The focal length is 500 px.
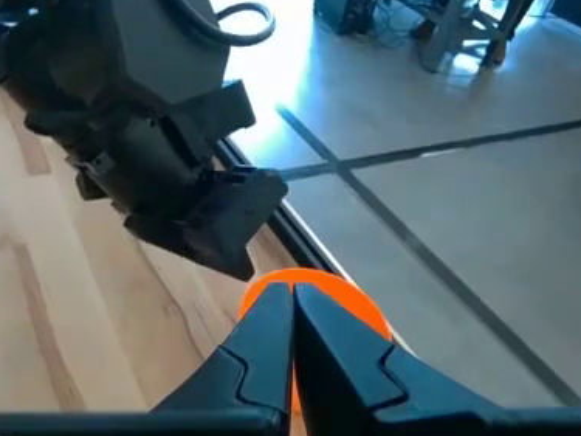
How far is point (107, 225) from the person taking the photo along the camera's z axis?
47.8 cm

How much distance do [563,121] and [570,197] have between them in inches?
35.29

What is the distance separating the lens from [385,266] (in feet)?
6.082

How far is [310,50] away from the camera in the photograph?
324.5 centimetres

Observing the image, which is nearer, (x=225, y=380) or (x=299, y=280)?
(x=225, y=380)

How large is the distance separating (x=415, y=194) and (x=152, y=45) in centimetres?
213.2

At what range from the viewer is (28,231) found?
0.450m

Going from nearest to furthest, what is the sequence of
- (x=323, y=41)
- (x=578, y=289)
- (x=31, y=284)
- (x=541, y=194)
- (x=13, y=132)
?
(x=31, y=284)
(x=13, y=132)
(x=578, y=289)
(x=541, y=194)
(x=323, y=41)

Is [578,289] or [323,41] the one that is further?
[323,41]

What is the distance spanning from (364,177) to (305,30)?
1.687 meters

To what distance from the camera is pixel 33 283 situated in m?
0.408

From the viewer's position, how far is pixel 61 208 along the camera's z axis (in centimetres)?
48.0

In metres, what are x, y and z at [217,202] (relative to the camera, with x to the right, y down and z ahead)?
(-0.040, -0.008, 0.273)

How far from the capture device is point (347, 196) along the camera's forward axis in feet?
6.979

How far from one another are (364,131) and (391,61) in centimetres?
103.1

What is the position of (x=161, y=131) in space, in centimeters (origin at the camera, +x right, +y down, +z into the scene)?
(-7.6, -5.1, 29.4)

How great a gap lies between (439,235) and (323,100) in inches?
42.39

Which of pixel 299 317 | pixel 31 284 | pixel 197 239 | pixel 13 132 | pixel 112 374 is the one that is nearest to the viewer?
pixel 299 317

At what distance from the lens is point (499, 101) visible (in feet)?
10.629

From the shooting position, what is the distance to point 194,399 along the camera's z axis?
0.195 feet

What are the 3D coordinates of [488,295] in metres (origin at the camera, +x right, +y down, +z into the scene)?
(0.707, 0.279, 1.859)

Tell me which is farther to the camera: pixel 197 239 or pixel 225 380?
pixel 197 239

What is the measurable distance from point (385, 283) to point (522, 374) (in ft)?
1.652
